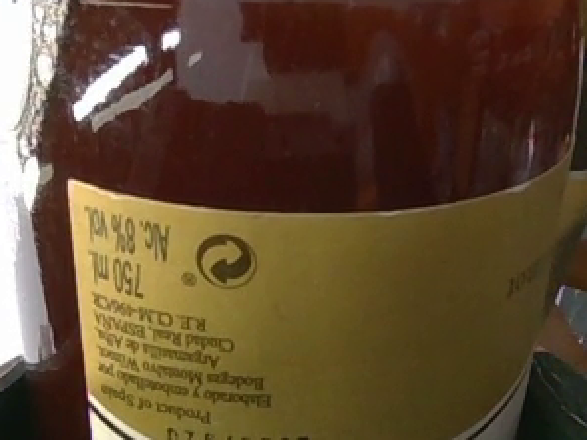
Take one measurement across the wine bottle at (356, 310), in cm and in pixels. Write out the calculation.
True size ~ 6.1 cm
Edge pixels: (22, 310), (544, 310)
Apparent size = 544 - 22 = 522 px
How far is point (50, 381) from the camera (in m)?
0.102
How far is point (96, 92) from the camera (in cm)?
7.9
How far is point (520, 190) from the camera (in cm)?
9.1
